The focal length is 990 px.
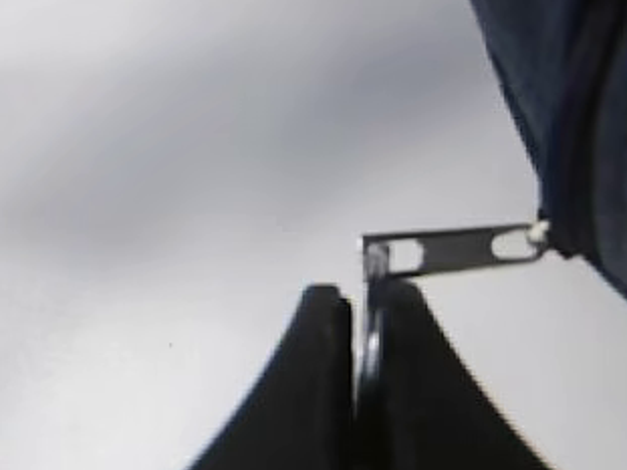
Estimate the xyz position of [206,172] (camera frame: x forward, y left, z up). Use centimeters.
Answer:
(27.8, 3.0, 1.8)

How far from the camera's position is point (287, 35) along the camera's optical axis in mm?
280

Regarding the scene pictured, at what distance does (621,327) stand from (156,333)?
0.399ft

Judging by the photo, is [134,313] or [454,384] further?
[134,313]

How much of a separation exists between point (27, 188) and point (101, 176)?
28mm

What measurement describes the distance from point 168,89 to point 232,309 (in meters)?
0.075

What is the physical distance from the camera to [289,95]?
0.273m

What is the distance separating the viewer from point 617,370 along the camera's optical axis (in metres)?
0.208

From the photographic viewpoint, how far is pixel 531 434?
0.212 meters

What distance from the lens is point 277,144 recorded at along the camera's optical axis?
269 mm

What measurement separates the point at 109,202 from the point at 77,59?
0.056 metres

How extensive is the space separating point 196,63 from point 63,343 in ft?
0.289

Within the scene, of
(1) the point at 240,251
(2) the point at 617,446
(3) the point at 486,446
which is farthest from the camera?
(1) the point at 240,251

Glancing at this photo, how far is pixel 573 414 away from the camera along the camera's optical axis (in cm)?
20.9

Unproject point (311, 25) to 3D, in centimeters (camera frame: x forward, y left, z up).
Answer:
(27.7, 0.1, 6.0)

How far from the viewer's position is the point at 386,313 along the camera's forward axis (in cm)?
10.8

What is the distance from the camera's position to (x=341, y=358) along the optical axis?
0.099 m

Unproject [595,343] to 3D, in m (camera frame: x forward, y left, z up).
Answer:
(0.212, -0.060, -0.023)

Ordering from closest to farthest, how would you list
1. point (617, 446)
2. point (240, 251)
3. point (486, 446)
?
point (486, 446), point (617, 446), point (240, 251)

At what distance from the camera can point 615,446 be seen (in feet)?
0.668

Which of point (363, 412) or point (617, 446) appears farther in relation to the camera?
point (617, 446)

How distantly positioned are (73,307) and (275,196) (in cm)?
6.8

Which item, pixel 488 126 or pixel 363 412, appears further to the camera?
pixel 488 126
